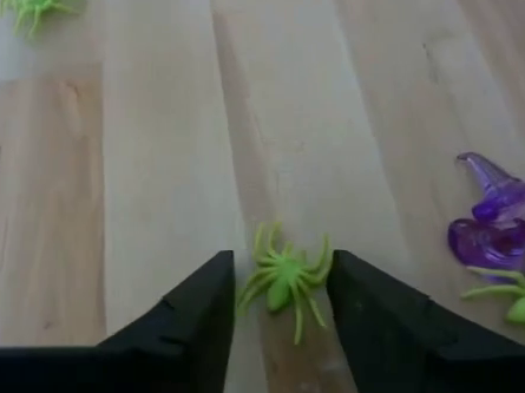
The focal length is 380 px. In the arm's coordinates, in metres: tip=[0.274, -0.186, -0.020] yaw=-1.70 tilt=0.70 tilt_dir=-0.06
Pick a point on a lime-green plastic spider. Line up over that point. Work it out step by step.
Lime-green plastic spider: at (284, 277)
Spot straight below the gripper: (285, 268)
Offset right in the image ≈ 0.000 m
Offset up in the image ≈ -0.004 m
Image right, in the arm's axes = (cos(yaw), sin(yaw)) = (cos(-1.70), sin(-1.70)) = (-0.129, -0.992)
Image up, in the arm's axes = (-sin(yaw), cos(yaw)) = (0.992, -0.129)
Move = offset right × image right + offset up × image up = 0.000 × (-0.129, -0.992) + (-0.004) × (0.992, -0.129) = (-0.004, 0.001) m
New position = tip + move = (0.274, -0.186) + (-0.004, 0.001) = (0.270, -0.185) m
Distance to move = √((-0.004)² + 0.001²) = 0.004 m
Lined up already (within 0.02 m)? 0.004 < 0.02, so yes
